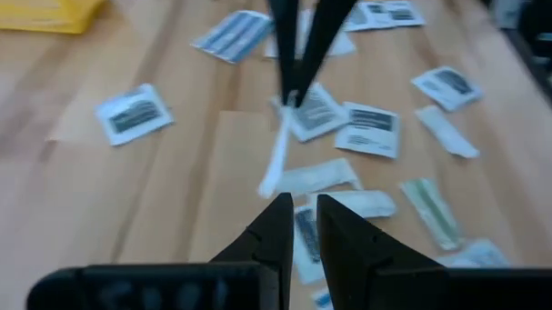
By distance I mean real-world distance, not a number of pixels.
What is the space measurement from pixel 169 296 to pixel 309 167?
0.641ft

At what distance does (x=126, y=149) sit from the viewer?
0.23m

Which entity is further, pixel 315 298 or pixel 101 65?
pixel 101 65

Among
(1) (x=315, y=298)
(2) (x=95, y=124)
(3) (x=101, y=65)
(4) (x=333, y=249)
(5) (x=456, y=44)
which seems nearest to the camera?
(4) (x=333, y=249)

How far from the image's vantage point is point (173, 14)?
0.34 m

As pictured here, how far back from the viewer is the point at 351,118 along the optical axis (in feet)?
0.84

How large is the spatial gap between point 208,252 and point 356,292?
0.456 feet

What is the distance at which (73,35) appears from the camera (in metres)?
0.31

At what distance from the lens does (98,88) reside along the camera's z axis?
26.8cm

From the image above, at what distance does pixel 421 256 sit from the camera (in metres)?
0.06

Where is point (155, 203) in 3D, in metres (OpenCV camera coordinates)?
(-0.084, 0.034, 0.206)

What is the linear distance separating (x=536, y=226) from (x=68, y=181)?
338mm

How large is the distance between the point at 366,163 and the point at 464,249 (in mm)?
87

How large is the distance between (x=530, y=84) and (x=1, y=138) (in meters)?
0.49

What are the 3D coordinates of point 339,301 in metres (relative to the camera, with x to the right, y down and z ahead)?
(0.017, 0.040, 0.079)

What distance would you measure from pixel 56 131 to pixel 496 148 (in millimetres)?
365

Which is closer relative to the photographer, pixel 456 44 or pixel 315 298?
pixel 315 298

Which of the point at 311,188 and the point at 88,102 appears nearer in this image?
the point at 311,188

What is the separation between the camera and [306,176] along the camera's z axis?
0.22 meters

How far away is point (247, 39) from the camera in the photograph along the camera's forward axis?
1.047 feet

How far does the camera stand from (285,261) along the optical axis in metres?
0.07

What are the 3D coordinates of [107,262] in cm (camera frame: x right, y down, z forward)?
(-10.4, 6.6, 18.2)

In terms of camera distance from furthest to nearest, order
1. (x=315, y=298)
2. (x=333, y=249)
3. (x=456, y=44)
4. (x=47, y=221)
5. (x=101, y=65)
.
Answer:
1. (x=456, y=44)
2. (x=101, y=65)
3. (x=47, y=221)
4. (x=315, y=298)
5. (x=333, y=249)
